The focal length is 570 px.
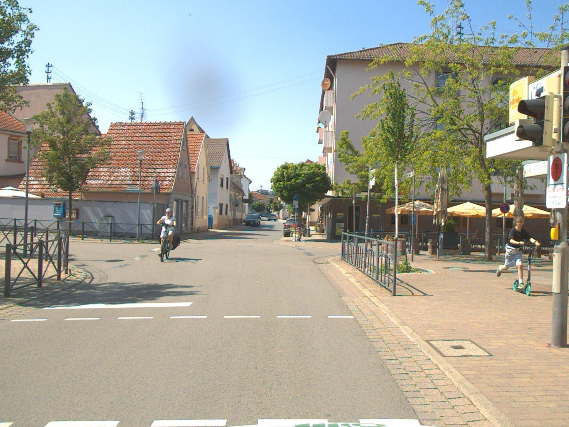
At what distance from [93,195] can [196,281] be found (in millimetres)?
28000

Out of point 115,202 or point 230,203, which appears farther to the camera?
point 230,203

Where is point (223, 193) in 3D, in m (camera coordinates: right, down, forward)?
(-6.42, -2.04, 61.43)

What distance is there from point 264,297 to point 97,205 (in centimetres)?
2623

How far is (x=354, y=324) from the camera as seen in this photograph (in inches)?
304

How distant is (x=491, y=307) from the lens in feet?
29.3

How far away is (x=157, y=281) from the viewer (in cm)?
1378

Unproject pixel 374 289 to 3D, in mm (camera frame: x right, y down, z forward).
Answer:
(1790, 1445, 11402)

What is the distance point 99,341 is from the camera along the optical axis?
678 cm

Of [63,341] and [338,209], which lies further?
[338,209]

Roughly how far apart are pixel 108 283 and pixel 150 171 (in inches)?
1027

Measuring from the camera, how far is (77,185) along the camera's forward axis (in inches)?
1315

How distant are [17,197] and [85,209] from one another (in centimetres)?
531

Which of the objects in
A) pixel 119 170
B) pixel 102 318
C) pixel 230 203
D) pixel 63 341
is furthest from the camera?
pixel 230 203

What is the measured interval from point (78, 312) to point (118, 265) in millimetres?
10143

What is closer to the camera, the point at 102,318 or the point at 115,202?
the point at 102,318

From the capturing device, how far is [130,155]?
40356 mm

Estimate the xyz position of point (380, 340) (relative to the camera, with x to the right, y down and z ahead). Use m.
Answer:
(1.14, 1.43, 6.77)

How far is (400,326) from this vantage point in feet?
24.8

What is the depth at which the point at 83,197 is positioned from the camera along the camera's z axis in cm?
3927

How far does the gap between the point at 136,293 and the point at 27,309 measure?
228cm

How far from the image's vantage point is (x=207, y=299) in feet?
33.3

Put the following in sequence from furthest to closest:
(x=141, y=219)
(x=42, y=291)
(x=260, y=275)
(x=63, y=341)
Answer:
(x=141, y=219) > (x=260, y=275) > (x=42, y=291) > (x=63, y=341)
